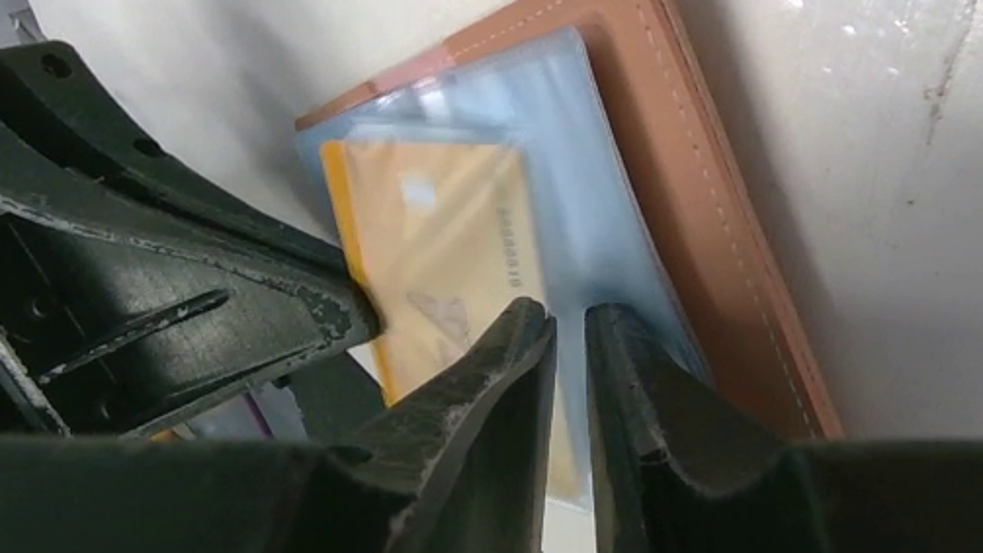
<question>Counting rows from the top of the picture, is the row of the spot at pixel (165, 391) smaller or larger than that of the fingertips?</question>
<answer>larger</answer>
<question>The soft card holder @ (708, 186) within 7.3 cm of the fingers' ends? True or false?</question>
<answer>true</answer>
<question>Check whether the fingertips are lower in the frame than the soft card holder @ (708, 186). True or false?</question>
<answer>true</answer>
